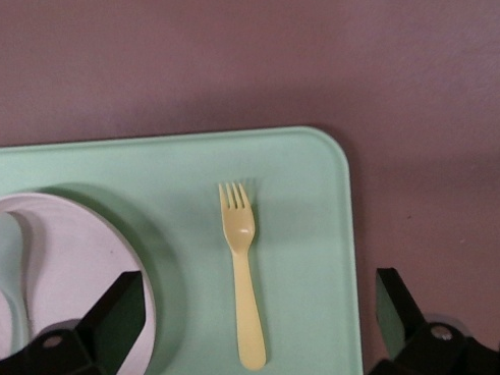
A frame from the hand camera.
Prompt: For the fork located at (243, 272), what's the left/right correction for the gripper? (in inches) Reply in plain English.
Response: Approximately 0.9 inches to the left.

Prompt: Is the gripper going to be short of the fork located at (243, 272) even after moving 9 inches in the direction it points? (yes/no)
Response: No

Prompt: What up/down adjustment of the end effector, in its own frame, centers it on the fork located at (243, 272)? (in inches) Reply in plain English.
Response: Move 2.7 inches down.

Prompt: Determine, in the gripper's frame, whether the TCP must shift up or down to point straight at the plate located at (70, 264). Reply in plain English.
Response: It's down.

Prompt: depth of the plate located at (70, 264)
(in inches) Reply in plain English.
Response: About 13.3 inches from the camera.

